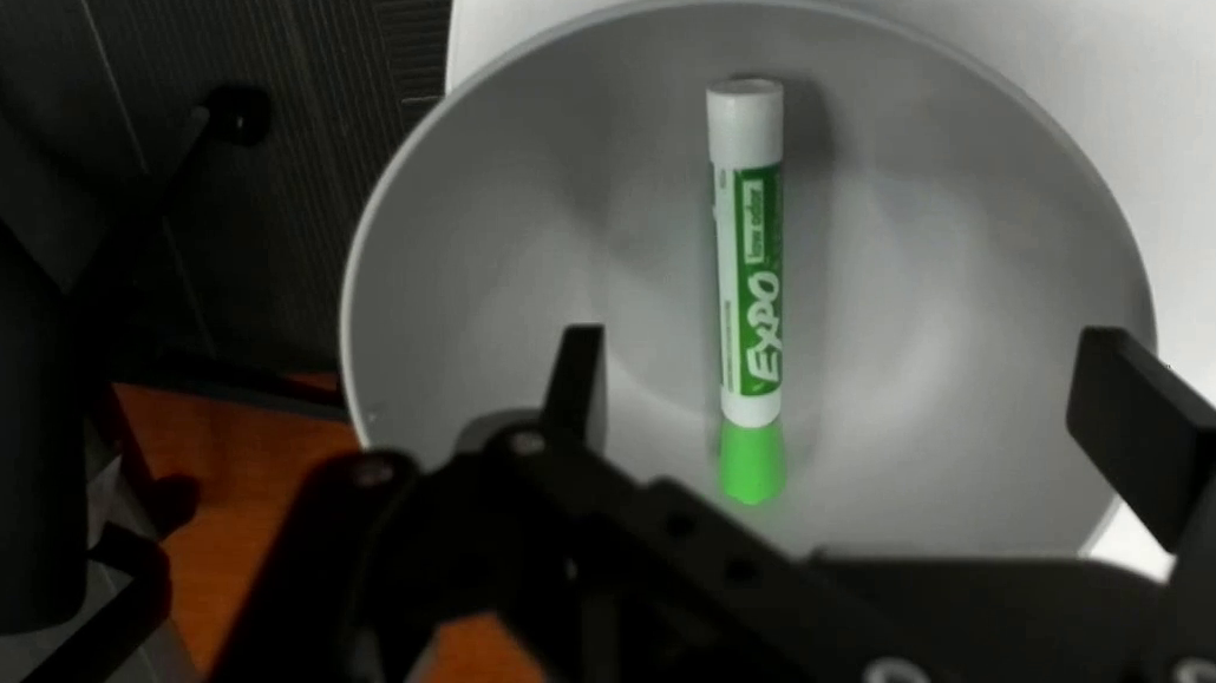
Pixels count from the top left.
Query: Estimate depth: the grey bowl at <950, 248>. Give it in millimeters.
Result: About 226 millimeters.
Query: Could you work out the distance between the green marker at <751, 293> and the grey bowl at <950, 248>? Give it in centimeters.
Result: About 5.5 centimeters.
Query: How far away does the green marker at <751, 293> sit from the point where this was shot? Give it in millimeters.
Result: About 216 millimeters.
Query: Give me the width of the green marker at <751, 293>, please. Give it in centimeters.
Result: About 1.6 centimeters.
